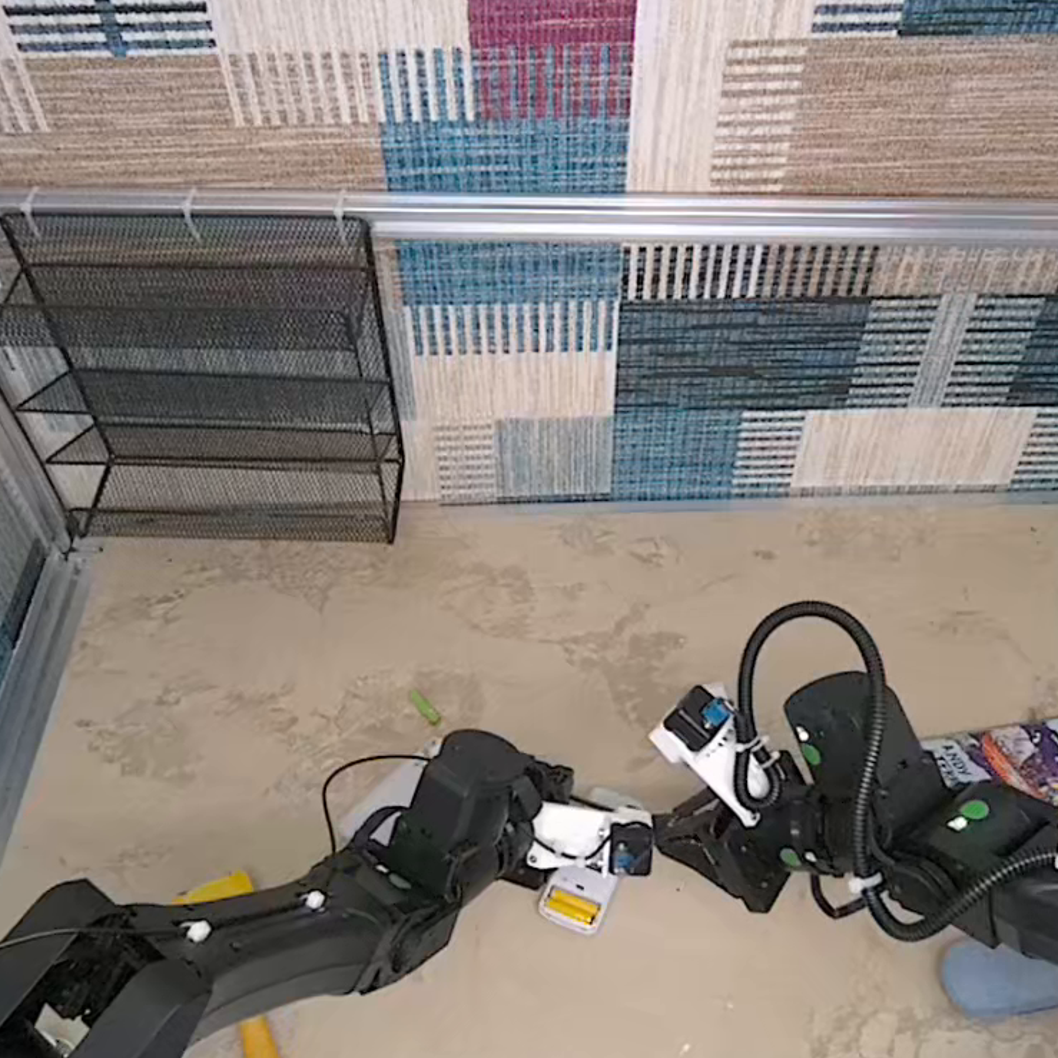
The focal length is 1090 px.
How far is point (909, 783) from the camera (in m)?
0.645
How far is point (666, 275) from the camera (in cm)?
106.0
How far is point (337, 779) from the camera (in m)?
0.738
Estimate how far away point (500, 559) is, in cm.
120.4
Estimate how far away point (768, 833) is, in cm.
72.0
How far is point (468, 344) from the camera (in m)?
1.113
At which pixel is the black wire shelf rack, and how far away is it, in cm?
(171, 377), 113.0 cm
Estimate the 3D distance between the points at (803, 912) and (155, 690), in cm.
65.3
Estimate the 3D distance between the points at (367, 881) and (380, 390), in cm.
55.4
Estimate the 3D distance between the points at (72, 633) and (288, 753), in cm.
29.9
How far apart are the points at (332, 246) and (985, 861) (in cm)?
72.5
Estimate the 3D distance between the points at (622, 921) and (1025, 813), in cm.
40.9
